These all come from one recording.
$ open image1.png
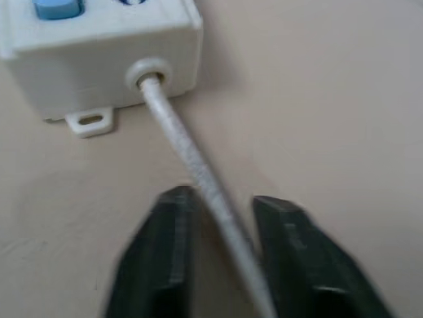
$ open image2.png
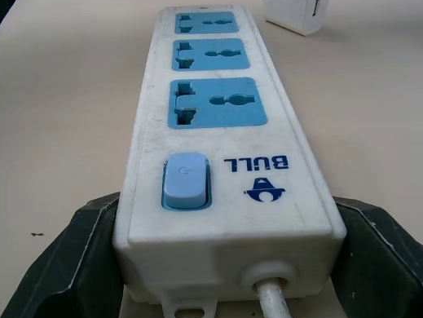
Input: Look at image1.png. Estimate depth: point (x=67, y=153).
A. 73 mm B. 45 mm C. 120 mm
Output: C. 120 mm
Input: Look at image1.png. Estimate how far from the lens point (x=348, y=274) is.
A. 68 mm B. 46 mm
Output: A. 68 mm
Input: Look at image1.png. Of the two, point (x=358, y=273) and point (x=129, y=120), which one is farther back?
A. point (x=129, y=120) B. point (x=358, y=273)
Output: A. point (x=129, y=120)
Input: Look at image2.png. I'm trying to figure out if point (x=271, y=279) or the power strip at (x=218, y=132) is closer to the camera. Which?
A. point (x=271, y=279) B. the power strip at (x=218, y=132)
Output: A. point (x=271, y=279)
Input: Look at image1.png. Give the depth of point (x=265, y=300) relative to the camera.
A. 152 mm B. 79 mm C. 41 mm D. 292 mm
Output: B. 79 mm
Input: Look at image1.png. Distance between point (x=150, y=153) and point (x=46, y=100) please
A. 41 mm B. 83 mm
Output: A. 41 mm
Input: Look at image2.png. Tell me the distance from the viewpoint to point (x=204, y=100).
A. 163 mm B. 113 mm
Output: B. 113 mm
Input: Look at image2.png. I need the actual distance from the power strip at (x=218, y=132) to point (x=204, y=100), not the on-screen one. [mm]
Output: 19 mm
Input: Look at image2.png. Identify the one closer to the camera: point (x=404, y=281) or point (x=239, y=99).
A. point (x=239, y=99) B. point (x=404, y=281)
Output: B. point (x=404, y=281)
